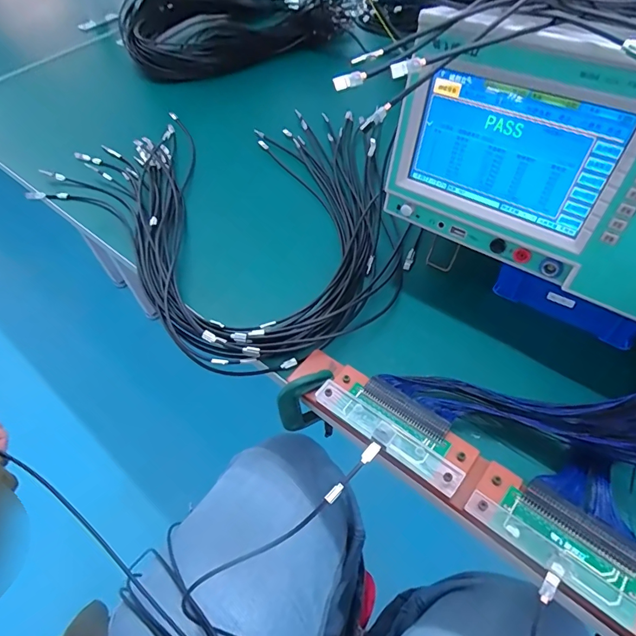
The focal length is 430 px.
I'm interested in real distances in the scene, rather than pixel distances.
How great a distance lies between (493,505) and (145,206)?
539 millimetres

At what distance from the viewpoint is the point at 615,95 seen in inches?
11.40

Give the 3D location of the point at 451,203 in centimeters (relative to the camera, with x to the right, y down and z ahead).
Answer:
(12.3, -10.6, 40.0)

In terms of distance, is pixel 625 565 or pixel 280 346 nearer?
pixel 625 565

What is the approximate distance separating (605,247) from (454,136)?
0.150 m

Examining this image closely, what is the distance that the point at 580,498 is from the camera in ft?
1.088

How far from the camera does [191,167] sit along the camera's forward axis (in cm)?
66.0

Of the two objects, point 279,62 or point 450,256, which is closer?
point 450,256

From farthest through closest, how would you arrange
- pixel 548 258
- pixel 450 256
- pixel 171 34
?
pixel 171 34
pixel 450 256
pixel 548 258

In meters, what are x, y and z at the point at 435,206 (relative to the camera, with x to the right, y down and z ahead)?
(0.112, -0.106, 0.412)

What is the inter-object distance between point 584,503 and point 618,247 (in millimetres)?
196

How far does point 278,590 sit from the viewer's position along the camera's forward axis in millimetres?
432

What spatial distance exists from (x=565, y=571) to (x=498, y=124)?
1.096 feet

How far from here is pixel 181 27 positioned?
88.4 centimetres

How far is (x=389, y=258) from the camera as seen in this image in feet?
1.682

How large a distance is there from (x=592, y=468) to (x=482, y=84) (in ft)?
1.039

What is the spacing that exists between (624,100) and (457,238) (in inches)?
6.24

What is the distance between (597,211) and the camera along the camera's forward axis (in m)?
0.327

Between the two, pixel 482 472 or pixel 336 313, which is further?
pixel 336 313

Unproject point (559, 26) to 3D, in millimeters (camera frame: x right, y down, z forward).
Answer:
(164, -197, 295)

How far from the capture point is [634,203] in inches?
12.08

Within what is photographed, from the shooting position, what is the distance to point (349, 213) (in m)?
0.564

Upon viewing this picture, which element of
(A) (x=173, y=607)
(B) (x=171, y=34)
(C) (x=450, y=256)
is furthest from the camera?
(B) (x=171, y=34)
